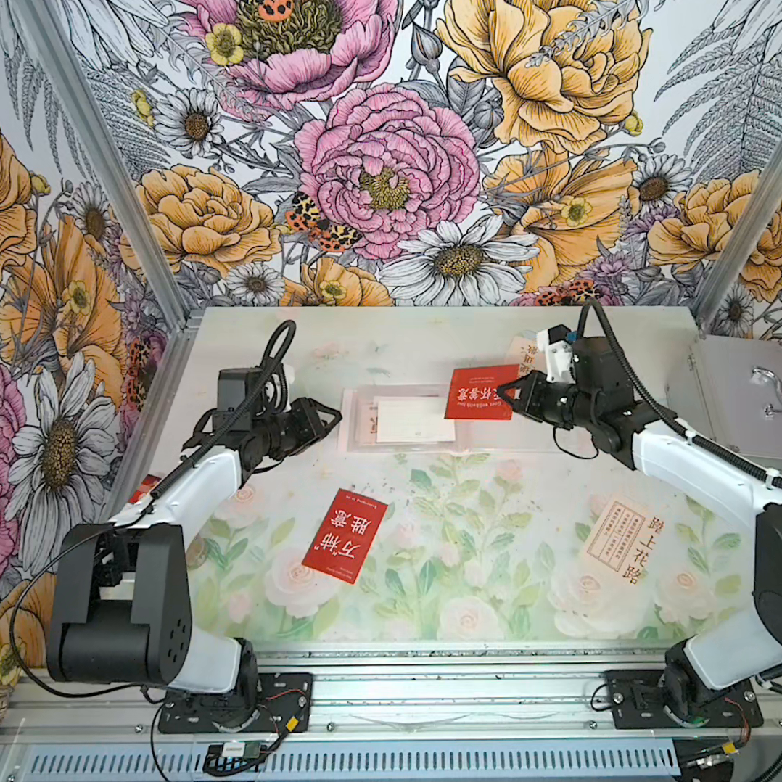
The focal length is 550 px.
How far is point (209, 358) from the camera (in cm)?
116.8
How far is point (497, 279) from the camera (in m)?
1.22
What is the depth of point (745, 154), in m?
1.00
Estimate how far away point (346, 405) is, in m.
1.08
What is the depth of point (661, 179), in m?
1.03
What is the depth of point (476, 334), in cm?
121.4
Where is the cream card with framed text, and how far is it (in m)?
(624, 536), 0.908 m
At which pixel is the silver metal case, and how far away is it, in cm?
(762, 397), 91.4 cm
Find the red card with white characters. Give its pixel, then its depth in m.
(342, 545), 0.900 m
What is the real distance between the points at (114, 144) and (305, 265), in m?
0.40
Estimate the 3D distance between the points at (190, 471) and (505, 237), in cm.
77.7
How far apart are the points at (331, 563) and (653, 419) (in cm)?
54.0
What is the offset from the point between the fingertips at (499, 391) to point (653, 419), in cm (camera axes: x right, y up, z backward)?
14.6, -2.1, 24.3
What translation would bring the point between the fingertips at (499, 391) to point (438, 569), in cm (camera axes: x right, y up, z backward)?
-9.9, -28.4, 1.1
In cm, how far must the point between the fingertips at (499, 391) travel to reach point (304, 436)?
31.4
